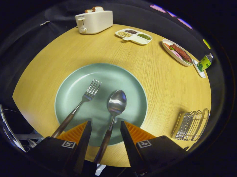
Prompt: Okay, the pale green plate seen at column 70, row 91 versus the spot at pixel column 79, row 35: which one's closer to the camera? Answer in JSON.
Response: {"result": "pale green plate seen at column 70, row 91"}

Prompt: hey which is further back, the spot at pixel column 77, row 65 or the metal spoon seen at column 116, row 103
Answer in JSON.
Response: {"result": "spot at pixel column 77, row 65"}

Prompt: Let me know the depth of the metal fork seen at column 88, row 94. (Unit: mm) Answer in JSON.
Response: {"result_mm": 177}

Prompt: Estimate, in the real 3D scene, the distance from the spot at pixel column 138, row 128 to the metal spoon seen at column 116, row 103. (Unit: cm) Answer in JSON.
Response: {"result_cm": 7.6}

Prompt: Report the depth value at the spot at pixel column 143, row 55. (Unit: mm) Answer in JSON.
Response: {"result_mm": 260}

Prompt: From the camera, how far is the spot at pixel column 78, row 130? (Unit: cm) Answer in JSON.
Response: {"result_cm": 9.6}

